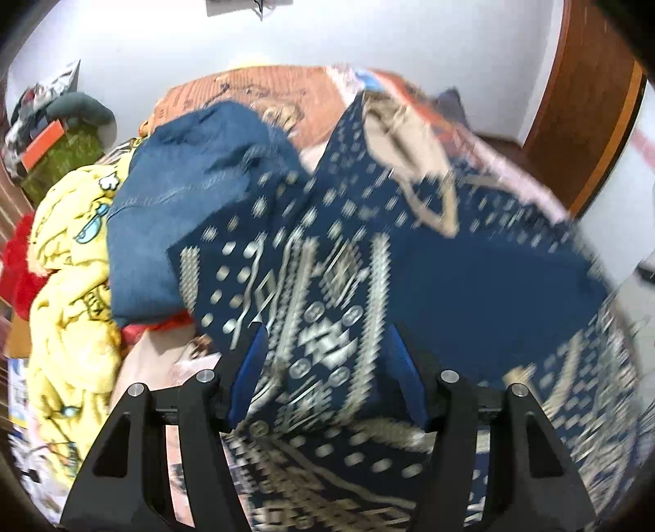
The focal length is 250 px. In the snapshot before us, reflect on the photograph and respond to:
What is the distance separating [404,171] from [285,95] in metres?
0.38

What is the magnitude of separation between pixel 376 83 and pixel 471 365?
0.58 m

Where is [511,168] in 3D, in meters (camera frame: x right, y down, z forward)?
(0.393, -0.202, 0.405)

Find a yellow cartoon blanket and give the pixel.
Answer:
(68, 286)

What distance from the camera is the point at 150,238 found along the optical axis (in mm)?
186

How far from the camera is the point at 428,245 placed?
0.21 metres

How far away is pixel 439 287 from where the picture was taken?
18.9cm

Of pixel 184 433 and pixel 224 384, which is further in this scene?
pixel 224 384

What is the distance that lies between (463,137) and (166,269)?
61.7 cm

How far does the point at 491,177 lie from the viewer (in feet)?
0.90

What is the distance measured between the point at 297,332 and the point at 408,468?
0.404ft

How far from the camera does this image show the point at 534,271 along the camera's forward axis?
199 millimetres

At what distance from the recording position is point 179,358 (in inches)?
8.43

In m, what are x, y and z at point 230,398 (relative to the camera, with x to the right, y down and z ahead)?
(-0.031, 0.043, 0.067)

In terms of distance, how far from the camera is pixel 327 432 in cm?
14.1

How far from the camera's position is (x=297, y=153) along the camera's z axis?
259 mm

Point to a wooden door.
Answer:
(594, 101)

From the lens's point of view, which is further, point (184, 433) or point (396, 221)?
point (396, 221)

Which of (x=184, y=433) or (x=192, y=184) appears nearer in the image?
(x=184, y=433)
